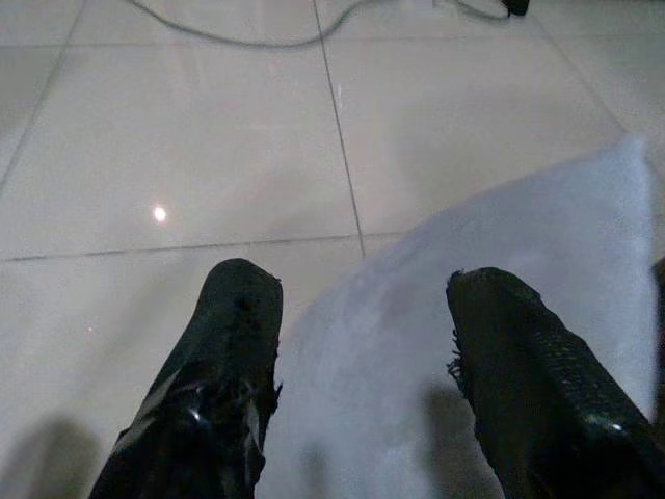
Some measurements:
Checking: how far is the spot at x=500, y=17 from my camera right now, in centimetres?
Somewhere near 104.2 cm.
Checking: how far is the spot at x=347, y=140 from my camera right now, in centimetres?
Somewhere near 76.7 cm.
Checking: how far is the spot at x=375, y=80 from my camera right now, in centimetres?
Somewhere near 86.3 cm.
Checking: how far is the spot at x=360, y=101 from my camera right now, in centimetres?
Somewhere near 82.6 cm.
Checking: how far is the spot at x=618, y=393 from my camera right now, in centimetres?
Somewhere near 6.2 cm.
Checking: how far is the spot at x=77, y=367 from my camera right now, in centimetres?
Somewhere near 50.9 cm.
